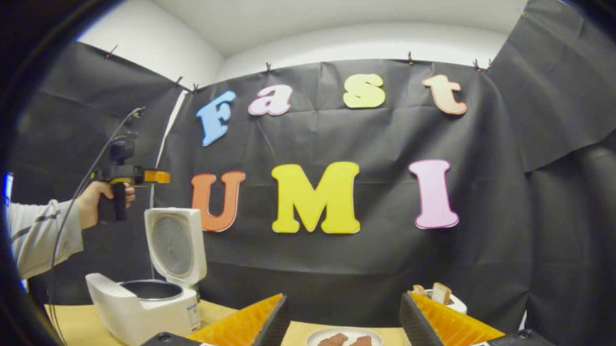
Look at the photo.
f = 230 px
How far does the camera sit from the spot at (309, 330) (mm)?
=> Close to 546 millimeters.
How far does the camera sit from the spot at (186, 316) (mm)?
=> Close to 417 millimeters.
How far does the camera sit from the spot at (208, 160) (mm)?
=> Close to 1129 millimeters.
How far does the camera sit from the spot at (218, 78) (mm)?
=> Close to 1917 millimeters.
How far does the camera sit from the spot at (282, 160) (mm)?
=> Close to 1006 millimeters.
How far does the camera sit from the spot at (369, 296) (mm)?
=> Close to 699 millimeters.
